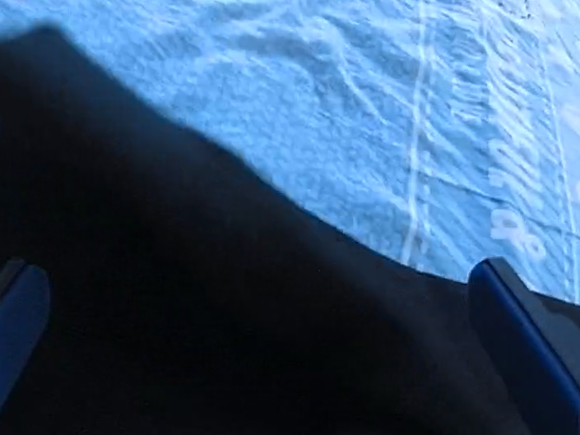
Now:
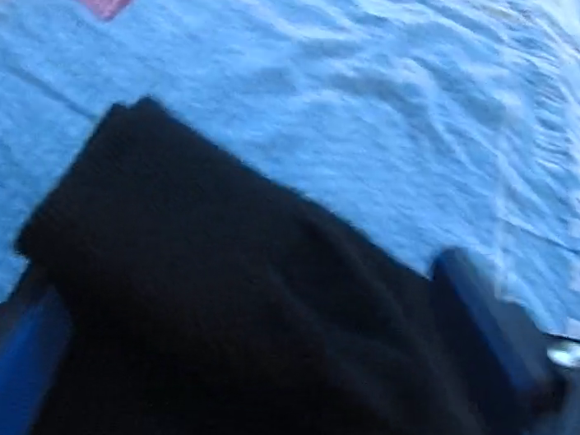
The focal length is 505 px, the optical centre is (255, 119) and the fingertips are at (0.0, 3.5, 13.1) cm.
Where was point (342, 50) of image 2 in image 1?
[249, 12]
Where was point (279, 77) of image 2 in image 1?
[183, 41]
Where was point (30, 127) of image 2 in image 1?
out of view
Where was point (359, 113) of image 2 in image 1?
[265, 71]
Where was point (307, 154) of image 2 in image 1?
[211, 113]
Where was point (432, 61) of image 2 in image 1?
[343, 18]
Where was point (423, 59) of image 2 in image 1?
[333, 17]
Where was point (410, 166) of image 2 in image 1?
[319, 121]
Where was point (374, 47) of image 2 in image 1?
[283, 7]
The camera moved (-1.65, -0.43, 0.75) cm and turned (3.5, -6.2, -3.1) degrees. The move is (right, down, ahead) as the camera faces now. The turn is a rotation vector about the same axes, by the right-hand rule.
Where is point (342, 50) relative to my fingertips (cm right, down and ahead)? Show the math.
Same point in image 1: (249, 12)
Lens distortion: small
Corrected for the turn = (249, 12) rotated by (-3.5, 6.2, 3.1) degrees = (308, 45)
Shift in x = 308 - 342 = -34 px
Pixels from centre = 308 - 255 = 53 px
Depth = (focal length * move right - pixels from centre * move ahead) / shift = (505 * (-1.65) - 53 * 0.75) / (-34) = (-833.25 - 39.75) / (-34) = -873 / (-34) = 25.7 cm
Right of the camera = (x - centre x) * depth / focal length = (342 - 255) * 25.7 / 505 = 4.4 cm
Down from the camera = (y - centre y) * depth / focal length = (50 - 119) * 25.7 / 505 = -3.5 cm
Offset = (right, down, depth) - fingertips = (4.4, -3.5, 25.7) - (0.0, 3.5, 13.1) = (4.4, -7.0, 12.6) cm
Would the fingertips close on that exact spot? no
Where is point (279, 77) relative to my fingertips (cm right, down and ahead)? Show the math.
Same point in image 1: (183, 41)
Lens distortion: small
Corrected for the turn = (183, 41) rotated by (-3.5, 6.2, 3.1) degrees = (242, 71)
Shift in x = 242 - 279 = -37 px
Pixels from centre = 242 - 255 = -13 px
Depth = (focal length * move right - pixels from centre * move ahead) / shift = (505 * (-1.65) - (-13) * 0.75) / (-37) = (-833.25 - (-9.75)) / (-37) = -823.5 / (-37) = 22.3 cm
Right of the camera = (x - centre x) * depth / focal length = (279 - 255) * 22.3 / 505 = 1.1 cm
Down from the camera = (y - centre y) * depth / focal length = (77 - 119) * 22.3 / 505 = -1.9 cm
Offset = (right, down, depth) - fingertips = (1.1, -1.9, 22.3) - (0.0, 3.5, 13.1) = (1.1, -5.4, 9.2) cm
Would the fingertips close on that exact spot? no
